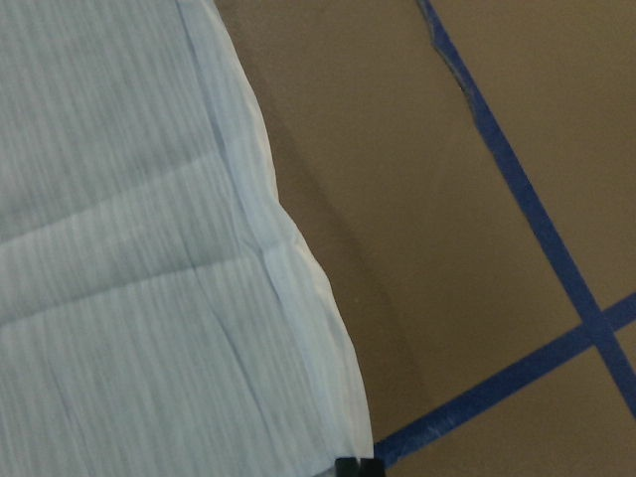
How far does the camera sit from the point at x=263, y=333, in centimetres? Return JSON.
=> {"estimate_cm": 17.1}
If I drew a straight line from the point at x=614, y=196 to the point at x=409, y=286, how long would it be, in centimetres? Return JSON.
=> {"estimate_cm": 10.4}
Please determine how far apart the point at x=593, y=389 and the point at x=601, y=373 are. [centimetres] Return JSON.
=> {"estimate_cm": 0.8}
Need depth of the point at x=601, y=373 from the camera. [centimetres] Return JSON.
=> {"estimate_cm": 19.0}
